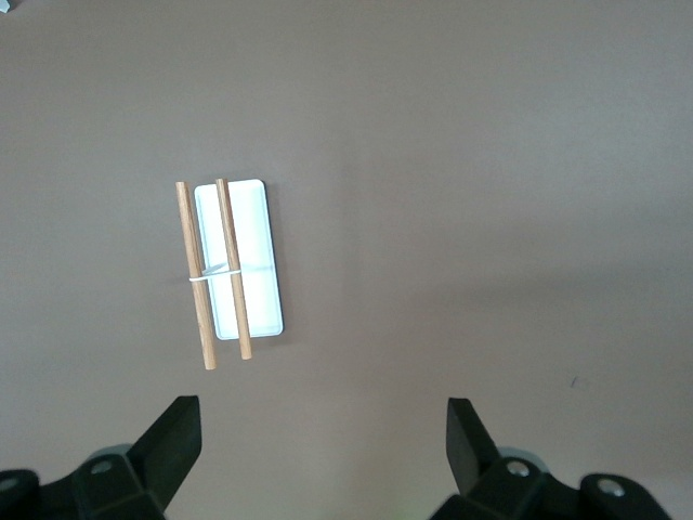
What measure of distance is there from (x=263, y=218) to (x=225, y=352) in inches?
8.84

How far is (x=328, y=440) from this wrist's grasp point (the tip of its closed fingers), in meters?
0.565

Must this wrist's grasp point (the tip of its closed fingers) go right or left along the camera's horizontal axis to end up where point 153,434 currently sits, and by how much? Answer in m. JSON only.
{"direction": "left", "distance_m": 0.047}

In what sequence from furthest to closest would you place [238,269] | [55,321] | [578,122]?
1. [55,321]
2. [578,122]
3. [238,269]

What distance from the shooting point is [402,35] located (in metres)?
0.601

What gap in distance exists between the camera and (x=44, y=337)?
67.9cm

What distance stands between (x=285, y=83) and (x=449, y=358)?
1.592 ft

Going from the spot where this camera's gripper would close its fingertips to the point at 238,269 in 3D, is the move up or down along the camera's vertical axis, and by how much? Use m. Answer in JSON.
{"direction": "up", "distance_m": 0.056}

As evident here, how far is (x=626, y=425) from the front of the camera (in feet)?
2.167

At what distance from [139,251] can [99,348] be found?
0.577ft

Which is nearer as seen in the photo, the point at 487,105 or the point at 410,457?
the point at 487,105

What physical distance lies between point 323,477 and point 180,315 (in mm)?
353

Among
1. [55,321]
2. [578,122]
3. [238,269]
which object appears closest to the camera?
[238,269]

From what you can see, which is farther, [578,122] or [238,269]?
[578,122]

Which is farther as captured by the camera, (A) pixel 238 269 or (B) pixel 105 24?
(B) pixel 105 24

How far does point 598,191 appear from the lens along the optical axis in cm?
61.8

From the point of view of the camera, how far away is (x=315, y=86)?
0.614 m

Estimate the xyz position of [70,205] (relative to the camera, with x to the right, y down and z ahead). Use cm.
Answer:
(-43.6, -9.3, 65.1)

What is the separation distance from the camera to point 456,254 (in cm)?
63.7

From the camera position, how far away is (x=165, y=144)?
0.633 metres

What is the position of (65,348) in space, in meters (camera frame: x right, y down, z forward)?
(-0.465, 0.137, 0.680)

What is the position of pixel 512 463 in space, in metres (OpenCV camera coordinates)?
(0.042, 0.051, 0.107)

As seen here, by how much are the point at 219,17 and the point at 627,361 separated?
807 mm

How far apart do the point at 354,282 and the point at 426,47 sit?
35.9cm

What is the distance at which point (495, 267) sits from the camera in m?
0.637

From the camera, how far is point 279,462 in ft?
2.266

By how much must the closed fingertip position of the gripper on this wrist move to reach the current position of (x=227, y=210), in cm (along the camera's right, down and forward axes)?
(-14.7, -13.2, 37.8)
